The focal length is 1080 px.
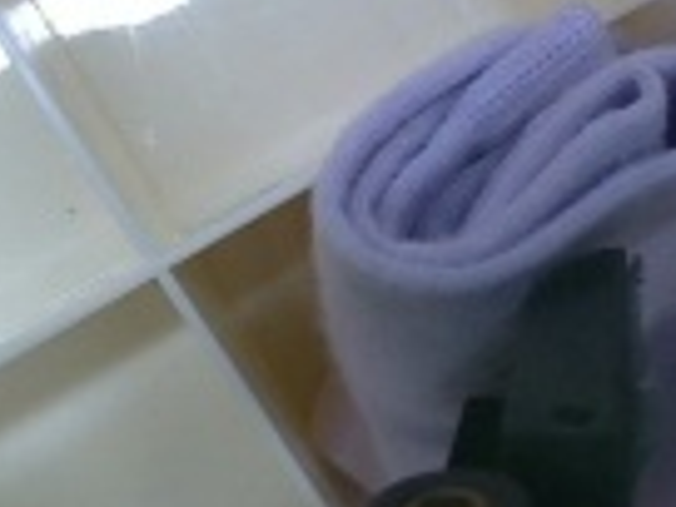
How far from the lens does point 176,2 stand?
5.99 inches

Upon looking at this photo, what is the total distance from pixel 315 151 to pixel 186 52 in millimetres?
21

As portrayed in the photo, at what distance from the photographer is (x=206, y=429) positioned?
6.09 inches

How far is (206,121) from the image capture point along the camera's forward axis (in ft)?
0.50

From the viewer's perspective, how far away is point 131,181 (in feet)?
0.50

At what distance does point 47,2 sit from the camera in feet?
0.50

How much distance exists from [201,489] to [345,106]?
0.06 meters

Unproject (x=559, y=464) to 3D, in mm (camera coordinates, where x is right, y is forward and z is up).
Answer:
(15, 71, -14)

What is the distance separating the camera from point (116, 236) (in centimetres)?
15.3

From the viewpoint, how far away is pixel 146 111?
153 millimetres

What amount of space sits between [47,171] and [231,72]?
2.6 centimetres

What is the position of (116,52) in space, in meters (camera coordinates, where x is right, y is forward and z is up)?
(-0.027, 0.152, 0.026)

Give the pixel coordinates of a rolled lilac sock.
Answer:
[524,206]

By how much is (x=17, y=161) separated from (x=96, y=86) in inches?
0.53

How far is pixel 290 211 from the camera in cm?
15.4
